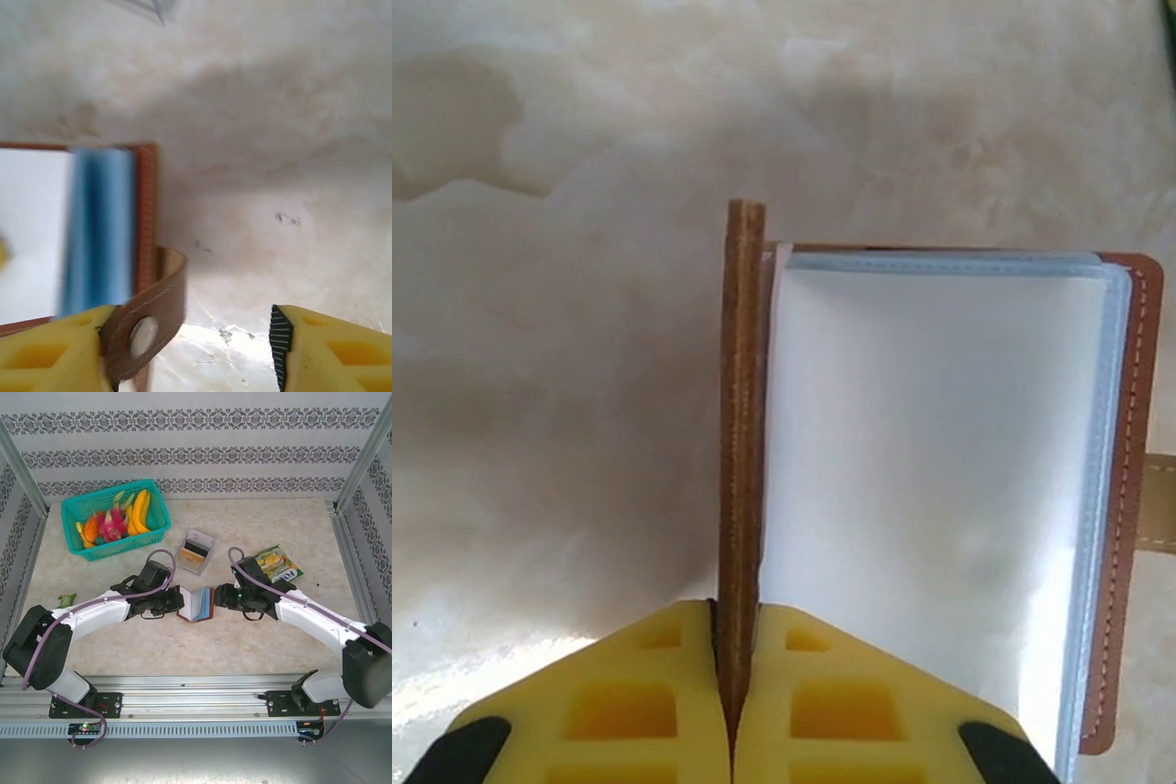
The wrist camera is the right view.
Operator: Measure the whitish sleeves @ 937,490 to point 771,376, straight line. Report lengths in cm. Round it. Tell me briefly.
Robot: I'd say 4cm.
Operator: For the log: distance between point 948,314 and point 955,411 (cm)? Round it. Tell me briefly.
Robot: That's roughly 2cm.
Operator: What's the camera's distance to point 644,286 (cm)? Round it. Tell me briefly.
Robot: Point 644,286 sits about 16cm away.
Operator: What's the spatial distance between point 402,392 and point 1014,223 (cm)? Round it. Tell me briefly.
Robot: ~19cm
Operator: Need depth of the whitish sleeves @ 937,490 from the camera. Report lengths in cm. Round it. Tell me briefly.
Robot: 13cm or so.
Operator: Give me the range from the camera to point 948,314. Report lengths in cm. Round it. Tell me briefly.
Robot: Depth: 13cm.
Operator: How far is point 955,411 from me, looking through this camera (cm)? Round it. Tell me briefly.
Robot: It's about 13cm away.
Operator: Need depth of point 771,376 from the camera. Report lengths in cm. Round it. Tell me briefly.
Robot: Depth: 13cm.
